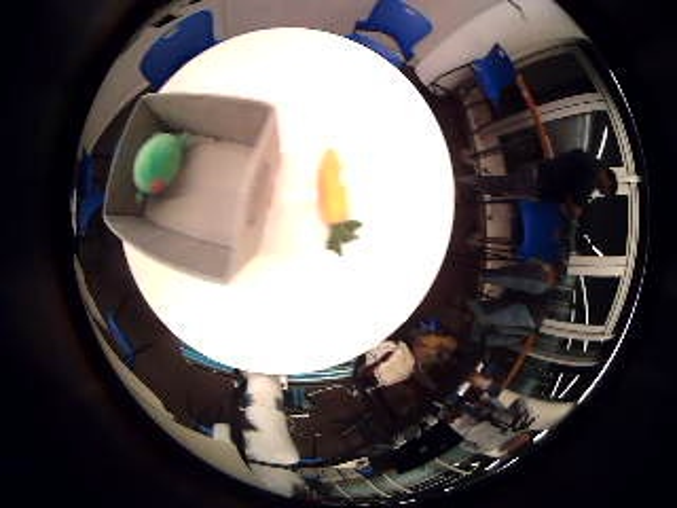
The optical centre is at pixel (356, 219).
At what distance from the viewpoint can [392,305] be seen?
1.319ft

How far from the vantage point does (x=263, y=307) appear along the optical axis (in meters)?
0.28

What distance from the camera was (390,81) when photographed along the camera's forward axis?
0.43 metres

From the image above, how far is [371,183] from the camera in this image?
39.1 cm

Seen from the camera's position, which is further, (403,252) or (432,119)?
(432,119)

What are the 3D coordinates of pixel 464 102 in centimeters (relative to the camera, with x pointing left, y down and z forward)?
(-181.1, -191.0, 197.7)

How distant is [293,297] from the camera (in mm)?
310

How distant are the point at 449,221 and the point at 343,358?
543 millimetres

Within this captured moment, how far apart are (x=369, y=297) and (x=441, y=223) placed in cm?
32.2

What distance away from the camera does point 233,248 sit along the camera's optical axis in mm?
143

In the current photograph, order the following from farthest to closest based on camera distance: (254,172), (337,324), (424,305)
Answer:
(424,305), (337,324), (254,172)

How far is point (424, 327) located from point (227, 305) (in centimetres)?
136.9

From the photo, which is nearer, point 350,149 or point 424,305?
point 350,149

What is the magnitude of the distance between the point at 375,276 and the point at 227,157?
44.2cm

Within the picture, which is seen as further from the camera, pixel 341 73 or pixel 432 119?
pixel 432 119

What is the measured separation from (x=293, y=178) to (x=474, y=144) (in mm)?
2724

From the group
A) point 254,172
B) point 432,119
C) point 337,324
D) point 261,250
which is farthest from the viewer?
point 432,119

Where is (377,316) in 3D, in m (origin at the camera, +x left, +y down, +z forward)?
(-0.053, 0.279, 0.384)

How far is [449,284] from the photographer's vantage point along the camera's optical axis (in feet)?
5.21

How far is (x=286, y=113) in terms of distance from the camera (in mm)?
314

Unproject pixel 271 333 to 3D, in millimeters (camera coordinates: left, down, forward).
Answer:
(202, 278, 282)

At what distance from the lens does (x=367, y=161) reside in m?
0.39

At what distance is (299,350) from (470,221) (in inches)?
87.84
